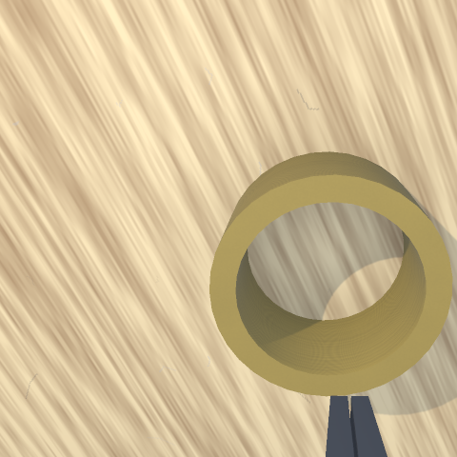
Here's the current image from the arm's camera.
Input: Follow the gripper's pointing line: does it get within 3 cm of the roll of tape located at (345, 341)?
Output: no
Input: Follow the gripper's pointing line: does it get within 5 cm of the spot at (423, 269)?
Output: yes
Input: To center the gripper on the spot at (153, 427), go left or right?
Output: left
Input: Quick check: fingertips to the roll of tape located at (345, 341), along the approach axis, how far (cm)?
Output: 11.0 cm
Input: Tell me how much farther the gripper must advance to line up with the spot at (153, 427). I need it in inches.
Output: 5.1 in
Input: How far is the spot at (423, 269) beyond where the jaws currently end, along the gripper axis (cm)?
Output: 8.8 cm
